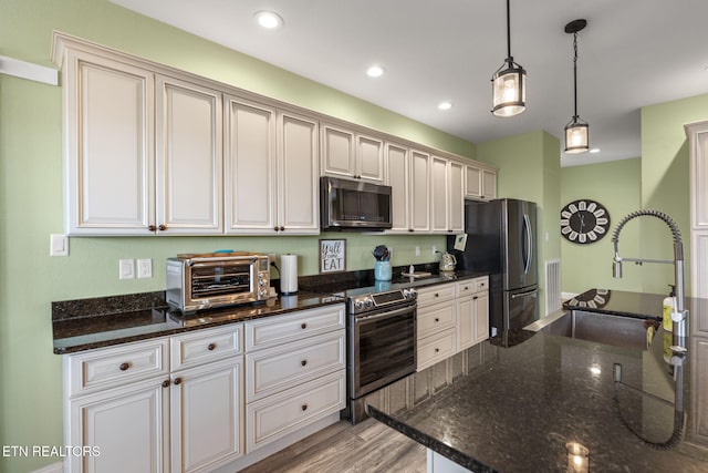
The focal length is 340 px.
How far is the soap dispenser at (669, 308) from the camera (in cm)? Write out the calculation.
Opposite edges: (670, 285), (669, 332)
Real span ≈ 19.5 cm
Span in pixels = sqrt((670 - 669)^2 + (332 - 285)^2) = 47 px
Distance = focal length * real span / span in pixels = 340 * 19.5 / 47 = 141.1 cm
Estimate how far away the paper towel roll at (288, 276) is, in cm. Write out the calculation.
Opposite edges: (288, 254), (288, 294)
Real span ≈ 31.3 cm
Span in pixels = 294 - 254 = 40 px
Distance = focal length * real span / span in pixels = 340 * 31.3 / 40 = 266.1 cm
